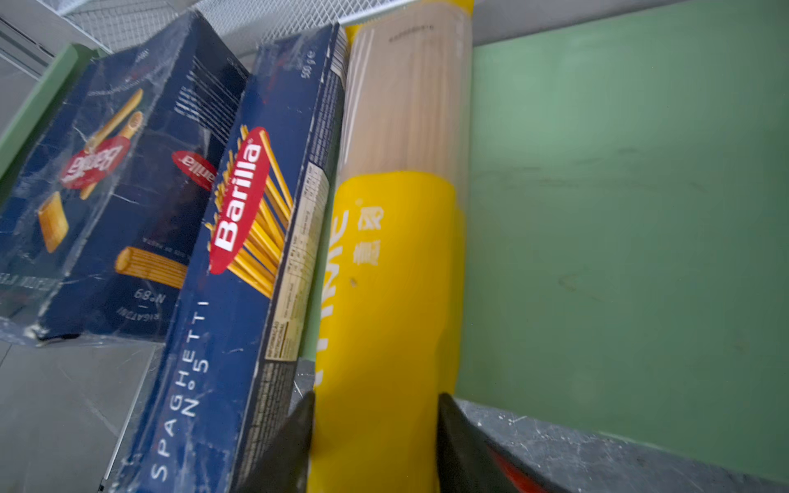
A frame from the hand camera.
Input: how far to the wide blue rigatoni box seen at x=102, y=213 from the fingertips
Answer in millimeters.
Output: 158
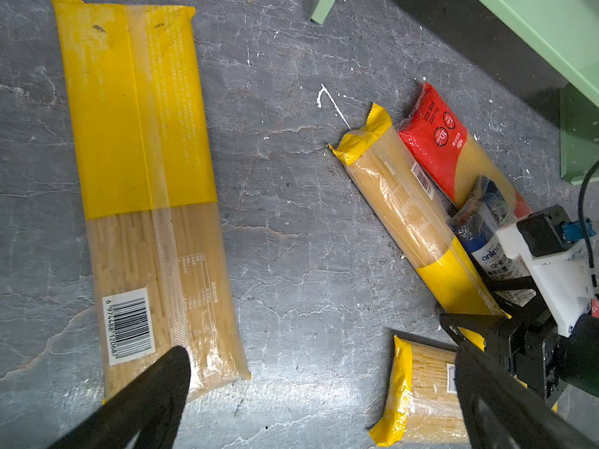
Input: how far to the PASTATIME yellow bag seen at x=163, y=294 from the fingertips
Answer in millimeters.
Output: 133
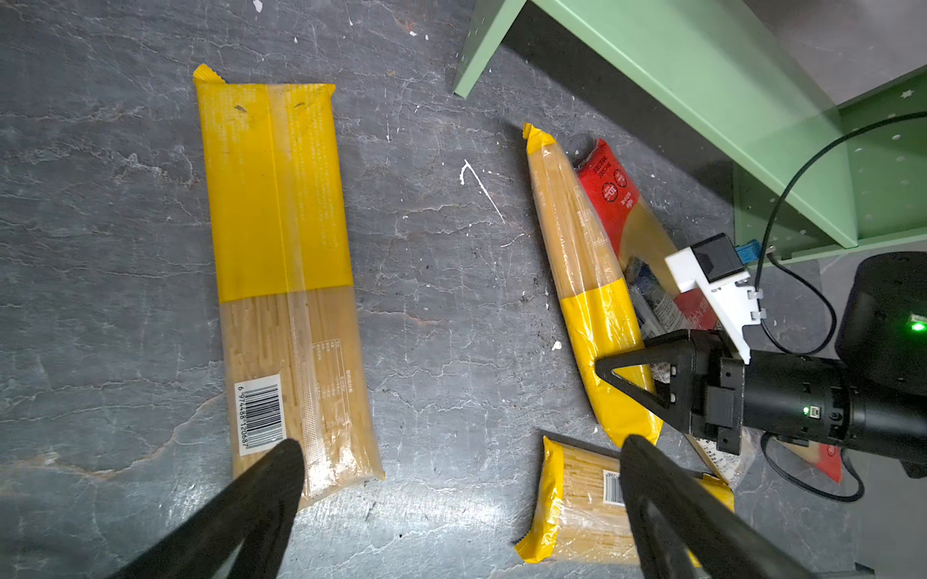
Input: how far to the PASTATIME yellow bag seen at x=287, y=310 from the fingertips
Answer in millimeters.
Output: 161
